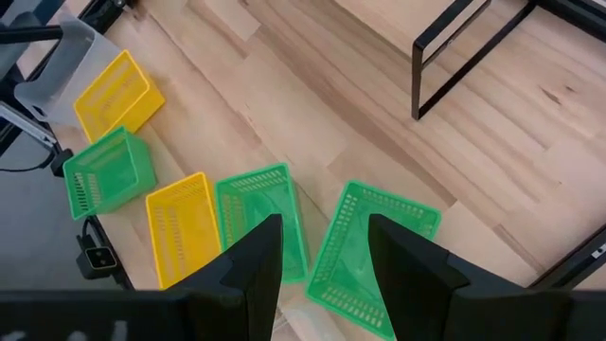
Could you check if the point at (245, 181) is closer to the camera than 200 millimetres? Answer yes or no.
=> No.
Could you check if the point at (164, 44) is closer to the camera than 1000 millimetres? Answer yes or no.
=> Yes.
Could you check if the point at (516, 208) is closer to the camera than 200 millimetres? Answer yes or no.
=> No.
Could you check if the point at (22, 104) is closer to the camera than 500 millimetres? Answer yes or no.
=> No.
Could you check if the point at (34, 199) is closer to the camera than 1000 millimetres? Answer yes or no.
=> No.
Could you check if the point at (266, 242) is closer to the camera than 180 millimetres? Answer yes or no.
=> Yes.
